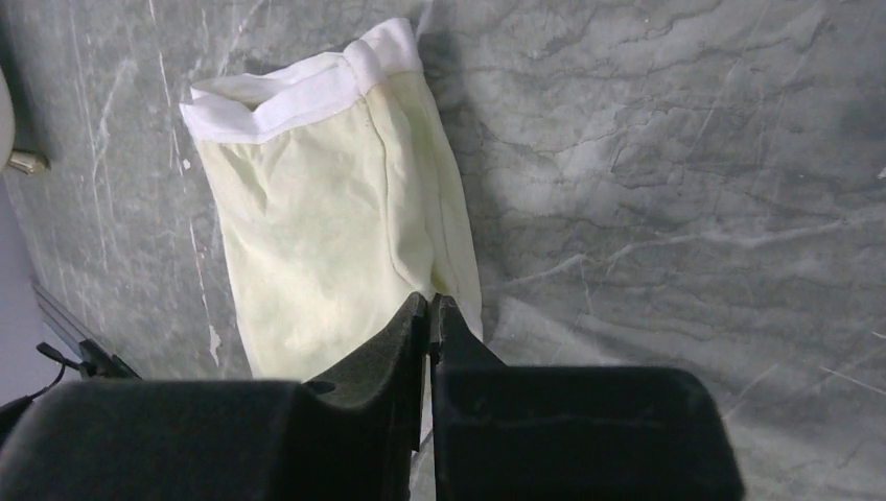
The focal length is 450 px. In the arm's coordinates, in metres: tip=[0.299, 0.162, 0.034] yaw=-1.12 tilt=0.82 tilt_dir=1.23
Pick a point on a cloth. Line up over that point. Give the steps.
Cloth: pixel (330, 167)
Where the gripper would land: (467, 287)
Error right in the picture ≈ -0.051 m
Error up in the picture ≈ 0.041 m
Picture right, in the arm's axes = (cos(yaw), sin(yaw)) = (cos(-1.12), sin(-1.12)) = (0.436, -0.900)
Picture up, in the arm's axes = (-sin(yaw), cos(yaw)) = (0.900, 0.436)
Move = error right * picture right + error up * picture up = -0.051 * (0.436, -0.900) + 0.041 * (0.900, 0.436) = (0.015, 0.064) m
Target = tip + move = (0.299, 0.162) + (0.015, 0.064) = (0.314, 0.226) m
Length of the move = sqrt(0.015^2 + 0.064^2) = 0.066 m
Lined up already (within 0.02 m)? 0.066 >= 0.02, so no
